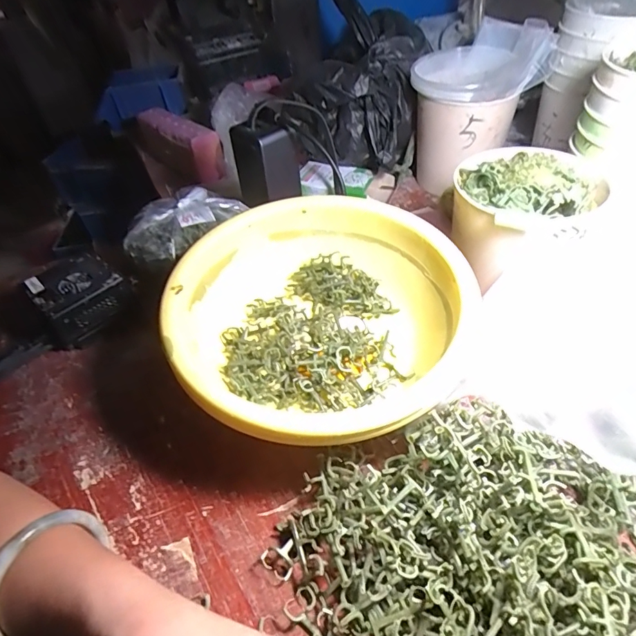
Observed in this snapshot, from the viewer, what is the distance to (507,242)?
32.5cm

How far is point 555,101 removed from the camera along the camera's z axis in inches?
18.86

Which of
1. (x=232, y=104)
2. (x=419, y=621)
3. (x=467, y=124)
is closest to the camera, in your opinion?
(x=419, y=621)

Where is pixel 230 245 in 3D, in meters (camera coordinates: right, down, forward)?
(-0.077, -0.065, 0.385)

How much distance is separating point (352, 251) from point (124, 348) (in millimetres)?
239

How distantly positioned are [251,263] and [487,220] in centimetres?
20.6

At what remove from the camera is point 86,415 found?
369 mm

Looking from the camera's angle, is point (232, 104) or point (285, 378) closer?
point (285, 378)

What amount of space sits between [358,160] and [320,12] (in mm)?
281

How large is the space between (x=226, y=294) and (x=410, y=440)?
0.681ft

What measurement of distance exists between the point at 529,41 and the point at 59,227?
7.100ft

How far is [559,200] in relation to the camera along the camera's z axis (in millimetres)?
309

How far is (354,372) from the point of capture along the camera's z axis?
1.164 feet

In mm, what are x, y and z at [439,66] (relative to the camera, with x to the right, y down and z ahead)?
(147, -306, 528)

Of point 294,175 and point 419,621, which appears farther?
point 294,175

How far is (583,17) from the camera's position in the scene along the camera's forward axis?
16.68 inches

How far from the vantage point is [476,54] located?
520mm

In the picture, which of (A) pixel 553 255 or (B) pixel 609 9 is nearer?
(A) pixel 553 255

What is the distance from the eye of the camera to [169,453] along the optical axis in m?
0.338

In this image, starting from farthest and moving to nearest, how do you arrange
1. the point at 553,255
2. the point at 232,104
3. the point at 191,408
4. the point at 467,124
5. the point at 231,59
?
the point at 231,59 → the point at 232,104 → the point at 467,124 → the point at 191,408 → the point at 553,255

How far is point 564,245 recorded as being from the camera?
0.317 m

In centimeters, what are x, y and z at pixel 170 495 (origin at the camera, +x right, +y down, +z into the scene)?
(-10.7, 12.8, 31.4)

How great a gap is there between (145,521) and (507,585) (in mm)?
231
